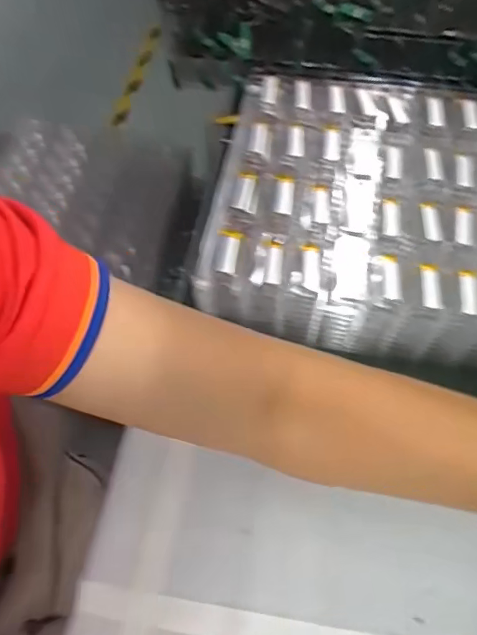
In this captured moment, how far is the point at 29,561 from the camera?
0.440 meters

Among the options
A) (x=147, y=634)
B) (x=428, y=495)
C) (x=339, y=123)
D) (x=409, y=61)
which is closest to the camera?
(x=428, y=495)

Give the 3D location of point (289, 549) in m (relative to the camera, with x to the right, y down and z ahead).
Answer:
(0.037, 0.164, 0.328)

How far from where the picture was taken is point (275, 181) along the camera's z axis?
0.397 metres

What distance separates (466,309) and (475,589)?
19.4 cm

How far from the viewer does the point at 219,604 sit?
314 millimetres

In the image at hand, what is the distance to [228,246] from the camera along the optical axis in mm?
372

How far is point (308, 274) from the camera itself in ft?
1.275

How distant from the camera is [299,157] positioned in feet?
1.356

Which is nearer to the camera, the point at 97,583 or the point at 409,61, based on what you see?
the point at 97,583

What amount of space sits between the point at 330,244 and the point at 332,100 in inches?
5.70

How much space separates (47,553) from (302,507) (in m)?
0.263

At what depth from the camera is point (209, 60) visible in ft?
1.801

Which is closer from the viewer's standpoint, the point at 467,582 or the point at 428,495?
the point at 428,495

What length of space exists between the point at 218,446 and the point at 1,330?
12.9cm

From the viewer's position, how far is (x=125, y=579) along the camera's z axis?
1.072 ft

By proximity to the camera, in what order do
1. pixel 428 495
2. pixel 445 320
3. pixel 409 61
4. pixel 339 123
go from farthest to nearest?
pixel 409 61
pixel 339 123
pixel 445 320
pixel 428 495

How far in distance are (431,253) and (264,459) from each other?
0.217 metres

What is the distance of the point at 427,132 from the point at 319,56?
0.165 metres

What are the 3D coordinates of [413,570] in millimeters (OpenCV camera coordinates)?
(123, 177, 320)

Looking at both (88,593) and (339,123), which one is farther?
(339,123)

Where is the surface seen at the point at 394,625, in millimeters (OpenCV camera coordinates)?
(104, 206, 304)

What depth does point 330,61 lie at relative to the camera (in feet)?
1.720
